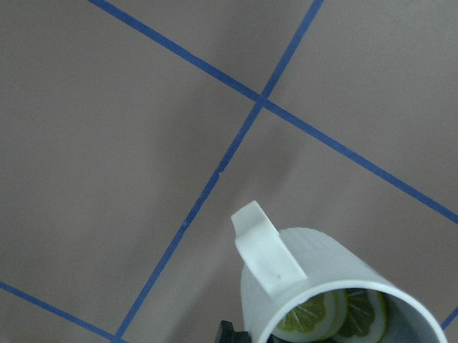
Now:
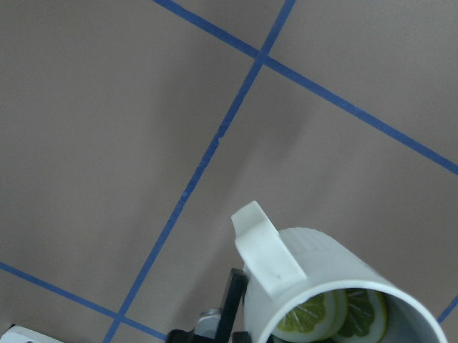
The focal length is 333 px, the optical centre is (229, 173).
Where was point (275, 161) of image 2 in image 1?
[271, 196]
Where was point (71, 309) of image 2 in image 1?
[69, 330]
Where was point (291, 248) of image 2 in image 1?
moved
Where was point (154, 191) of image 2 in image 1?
[155, 219]
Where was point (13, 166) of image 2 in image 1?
[21, 191]
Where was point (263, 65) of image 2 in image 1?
[263, 108]
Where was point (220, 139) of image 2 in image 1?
[220, 174]
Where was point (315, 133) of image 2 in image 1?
[309, 171]
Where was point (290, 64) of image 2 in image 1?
[287, 108]
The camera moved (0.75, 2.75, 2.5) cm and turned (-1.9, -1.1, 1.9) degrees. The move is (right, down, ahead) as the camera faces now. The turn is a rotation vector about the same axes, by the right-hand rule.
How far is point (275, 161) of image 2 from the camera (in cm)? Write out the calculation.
In image 1: (271, 196)
Lens distortion: small
With the camera's turn undone = (271, 196) rotated by (1.9, 1.1, -1.9) degrees = (278, 183)
Shift in y = 183 - 161 = 22 px
Pixels from centre = 183 - 173 = 10 px
Depth = (focal length * move down - pixels from centre * move ahead) / shift = (333 * 2.75 - 10 * 2.5) / 22 = (915.75 - 25) / 22 = 890.75 / 22 = 40.5 cm
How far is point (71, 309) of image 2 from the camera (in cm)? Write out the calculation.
In image 1: (69, 330)
Lens distortion: small
With the camera's turn undone = (69, 330) rotated by (1.9, 1.1, -1.9) degrees = (84, 320)
Shift in x = 84 - 71 = 13 px
Pixels from centre = 84 - 229 = -145 px
Depth = (focal length * move right - pixels from centre * move ahead) / shift = (333 * 0.75 - (-145) * 2.5) / 13 = (249.75 - (-362.5)) / 13 = 612.25 / 13 = 47.1 cm
